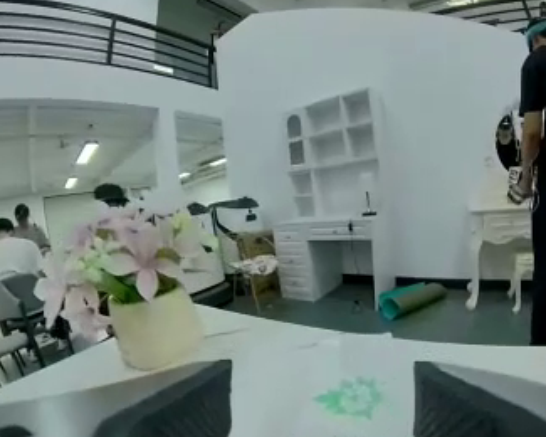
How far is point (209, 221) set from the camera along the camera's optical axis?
264.6cm

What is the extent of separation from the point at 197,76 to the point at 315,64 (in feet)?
7.470

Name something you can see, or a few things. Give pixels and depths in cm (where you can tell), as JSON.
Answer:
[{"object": "flowers", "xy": [131, 269], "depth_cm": 25.0}, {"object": "packet", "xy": [350, 431]}]

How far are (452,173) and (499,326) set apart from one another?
1292 mm

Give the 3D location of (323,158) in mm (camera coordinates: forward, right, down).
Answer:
(2553, 506, -619)

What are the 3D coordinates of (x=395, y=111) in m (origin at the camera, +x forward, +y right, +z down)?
(2.085, 1.092, -1.005)

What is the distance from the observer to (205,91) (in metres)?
3.615

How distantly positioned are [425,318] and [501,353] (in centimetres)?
174.6

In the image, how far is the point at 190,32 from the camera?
4.743 meters

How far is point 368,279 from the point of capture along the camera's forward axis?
2.512 meters

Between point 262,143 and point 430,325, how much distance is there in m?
2.674

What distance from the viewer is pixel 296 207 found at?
274.9cm

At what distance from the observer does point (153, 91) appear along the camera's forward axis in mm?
3091

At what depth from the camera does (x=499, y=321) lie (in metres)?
1.200

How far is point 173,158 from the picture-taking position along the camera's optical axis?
3.236 metres

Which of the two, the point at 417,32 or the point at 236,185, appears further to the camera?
the point at 236,185

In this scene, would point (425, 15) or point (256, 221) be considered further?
point (256, 221)

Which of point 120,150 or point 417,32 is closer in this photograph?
point 417,32
